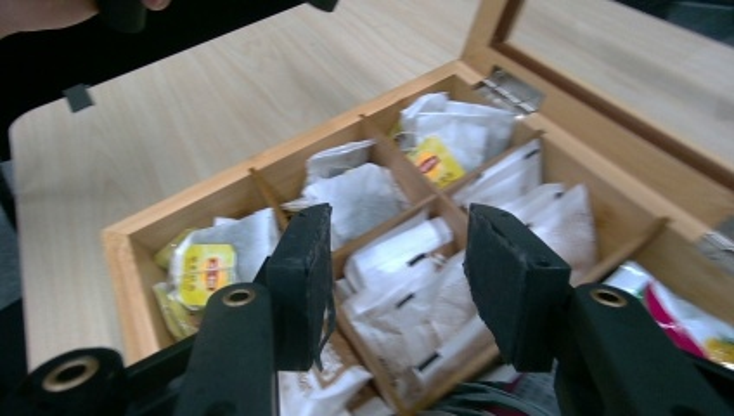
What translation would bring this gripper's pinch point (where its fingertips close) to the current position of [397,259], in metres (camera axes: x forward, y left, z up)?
(0.062, -0.006, -0.017)

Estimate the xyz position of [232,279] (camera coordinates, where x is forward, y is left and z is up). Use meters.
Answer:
(0.166, 0.059, -0.032)

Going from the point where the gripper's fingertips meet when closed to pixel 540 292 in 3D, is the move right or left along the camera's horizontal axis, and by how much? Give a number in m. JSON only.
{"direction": "right", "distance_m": 0.024}

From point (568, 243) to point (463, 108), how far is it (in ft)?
0.301

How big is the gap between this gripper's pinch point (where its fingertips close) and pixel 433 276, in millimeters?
62

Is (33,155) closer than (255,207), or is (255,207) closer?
(255,207)

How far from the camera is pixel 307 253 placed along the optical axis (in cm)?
7.4

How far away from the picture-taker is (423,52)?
0.379 meters

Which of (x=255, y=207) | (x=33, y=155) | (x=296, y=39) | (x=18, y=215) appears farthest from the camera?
(x=296, y=39)

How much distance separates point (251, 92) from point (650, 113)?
1.148ft

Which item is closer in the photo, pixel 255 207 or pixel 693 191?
pixel 693 191

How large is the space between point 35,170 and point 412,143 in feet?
1.102

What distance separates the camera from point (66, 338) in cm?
23.3

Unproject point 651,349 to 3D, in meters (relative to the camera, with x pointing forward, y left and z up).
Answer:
(0.054, -0.042, -0.021)

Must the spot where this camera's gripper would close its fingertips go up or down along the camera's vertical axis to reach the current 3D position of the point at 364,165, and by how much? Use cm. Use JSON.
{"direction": "up", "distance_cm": 2.9}

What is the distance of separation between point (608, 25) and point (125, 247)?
466 mm

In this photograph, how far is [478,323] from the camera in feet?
0.478

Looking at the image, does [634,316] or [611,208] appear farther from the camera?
[611,208]

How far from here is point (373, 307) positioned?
0.164 meters

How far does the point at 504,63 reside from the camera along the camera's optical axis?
22.0 centimetres

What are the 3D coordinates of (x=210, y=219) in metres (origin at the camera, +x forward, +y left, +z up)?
(0.204, 0.085, -0.006)

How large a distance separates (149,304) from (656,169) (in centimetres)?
23.5

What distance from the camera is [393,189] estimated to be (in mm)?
209

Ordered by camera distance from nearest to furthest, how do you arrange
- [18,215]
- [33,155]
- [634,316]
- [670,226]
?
[634,316] → [670,226] → [18,215] → [33,155]

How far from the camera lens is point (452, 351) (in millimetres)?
138

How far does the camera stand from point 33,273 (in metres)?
0.264

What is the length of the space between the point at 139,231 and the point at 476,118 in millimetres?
186
